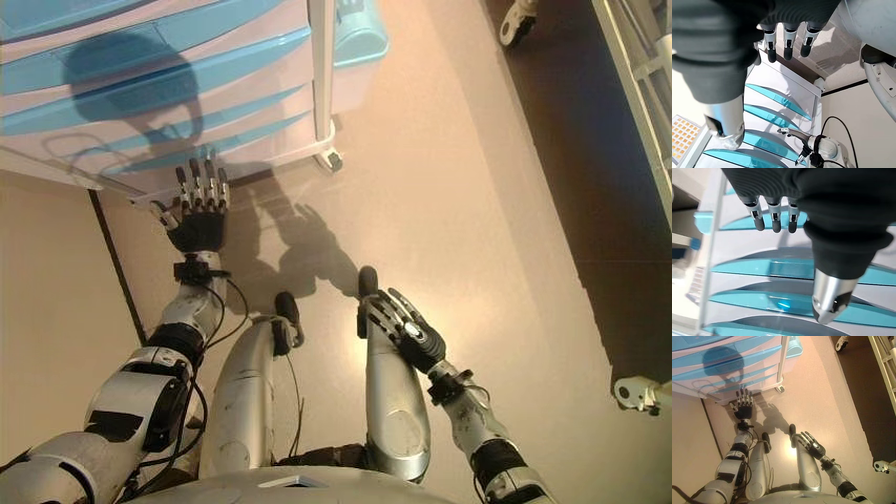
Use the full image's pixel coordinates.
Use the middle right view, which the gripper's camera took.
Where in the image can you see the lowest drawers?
(787, 269)

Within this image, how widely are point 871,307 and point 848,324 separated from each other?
42mm

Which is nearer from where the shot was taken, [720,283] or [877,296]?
[877,296]

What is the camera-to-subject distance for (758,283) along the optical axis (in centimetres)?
21.4

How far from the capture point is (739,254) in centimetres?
24.7

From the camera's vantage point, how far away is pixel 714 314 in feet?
0.766

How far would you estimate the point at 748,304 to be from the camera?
211 mm

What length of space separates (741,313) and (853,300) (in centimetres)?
20.2

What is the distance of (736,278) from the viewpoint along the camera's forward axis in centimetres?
23.2

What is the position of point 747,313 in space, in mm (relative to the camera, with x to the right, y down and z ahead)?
(-66, 106, 209)

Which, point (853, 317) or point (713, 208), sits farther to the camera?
point (713, 208)

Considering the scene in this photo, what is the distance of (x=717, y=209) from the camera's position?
304mm

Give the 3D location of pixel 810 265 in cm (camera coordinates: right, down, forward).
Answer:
(5.2, 1.0, 18.8)

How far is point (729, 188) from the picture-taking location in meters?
0.301

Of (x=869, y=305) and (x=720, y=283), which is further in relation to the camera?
(x=720, y=283)

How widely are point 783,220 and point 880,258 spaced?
181 mm

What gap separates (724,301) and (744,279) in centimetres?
6.4

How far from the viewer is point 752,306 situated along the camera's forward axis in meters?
0.207
